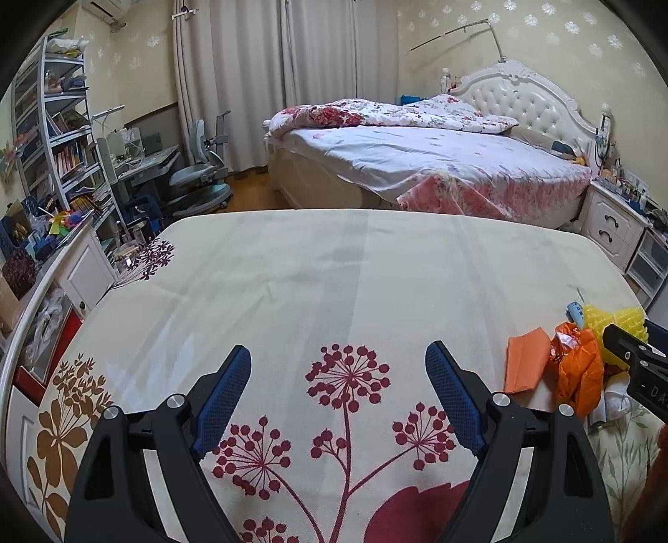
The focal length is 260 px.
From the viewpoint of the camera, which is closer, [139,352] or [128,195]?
[139,352]

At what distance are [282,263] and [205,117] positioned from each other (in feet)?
8.254

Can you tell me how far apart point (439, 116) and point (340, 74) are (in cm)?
161.0

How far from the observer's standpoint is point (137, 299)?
0.764 ft

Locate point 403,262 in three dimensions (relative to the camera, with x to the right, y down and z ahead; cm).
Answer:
(6.7, -1.8, 25.6)

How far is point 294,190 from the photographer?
158.4 centimetres

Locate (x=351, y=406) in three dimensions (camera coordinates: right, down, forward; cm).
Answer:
(0.9, 8.0, 14.9)

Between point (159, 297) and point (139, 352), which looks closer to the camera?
point (139, 352)

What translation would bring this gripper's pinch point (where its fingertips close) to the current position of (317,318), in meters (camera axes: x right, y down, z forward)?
(-0.016, -0.004, 0.077)

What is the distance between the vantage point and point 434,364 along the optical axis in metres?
0.101

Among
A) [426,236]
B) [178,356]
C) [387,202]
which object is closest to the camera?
[178,356]

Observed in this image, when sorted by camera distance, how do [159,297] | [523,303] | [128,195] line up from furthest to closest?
[128,195], [159,297], [523,303]

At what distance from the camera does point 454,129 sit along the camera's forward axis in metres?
1.225

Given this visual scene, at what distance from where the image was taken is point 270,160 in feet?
6.149

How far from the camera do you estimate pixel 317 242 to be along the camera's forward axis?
0.291 metres

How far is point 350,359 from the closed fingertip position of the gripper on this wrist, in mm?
51

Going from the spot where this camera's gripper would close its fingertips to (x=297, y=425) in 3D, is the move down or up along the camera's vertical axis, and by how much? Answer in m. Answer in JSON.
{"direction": "down", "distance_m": 0.055}

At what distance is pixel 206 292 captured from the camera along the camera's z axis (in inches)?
9.32

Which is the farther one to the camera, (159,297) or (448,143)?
(448,143)

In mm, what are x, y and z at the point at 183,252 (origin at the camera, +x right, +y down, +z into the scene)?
(-208, -39, 300)

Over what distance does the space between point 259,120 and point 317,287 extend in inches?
102.74

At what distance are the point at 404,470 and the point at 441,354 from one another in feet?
0.262

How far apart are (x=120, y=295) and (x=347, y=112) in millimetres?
1173

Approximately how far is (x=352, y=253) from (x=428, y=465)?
0.693ft

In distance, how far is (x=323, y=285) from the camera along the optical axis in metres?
0.236

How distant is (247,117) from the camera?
2.057 m

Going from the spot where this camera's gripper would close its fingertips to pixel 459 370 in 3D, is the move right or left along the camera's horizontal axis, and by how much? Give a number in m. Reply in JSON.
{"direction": "right", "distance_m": 0.047}
